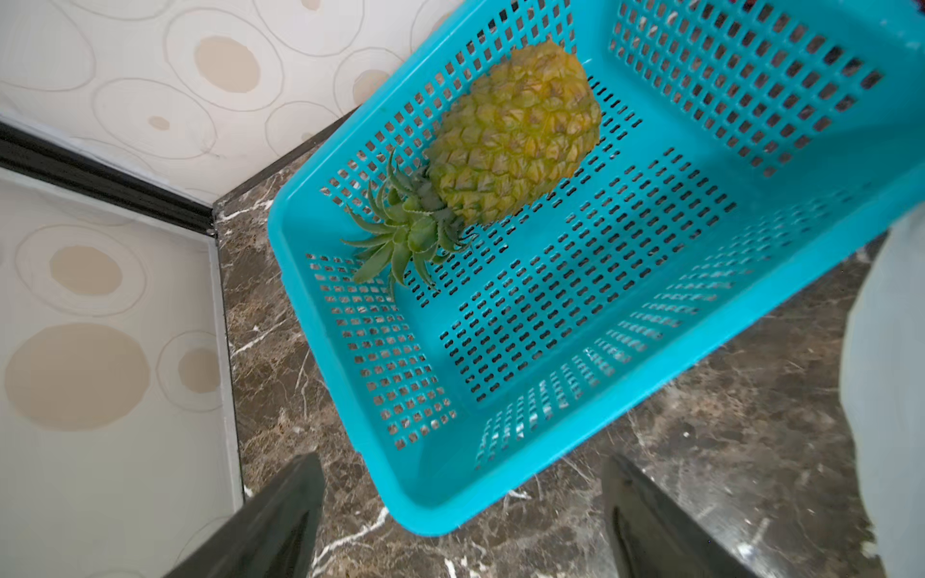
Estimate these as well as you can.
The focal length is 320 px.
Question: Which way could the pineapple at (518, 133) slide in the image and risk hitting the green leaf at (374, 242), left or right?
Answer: Left.

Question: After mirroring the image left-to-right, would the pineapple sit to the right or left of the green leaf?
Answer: Left.

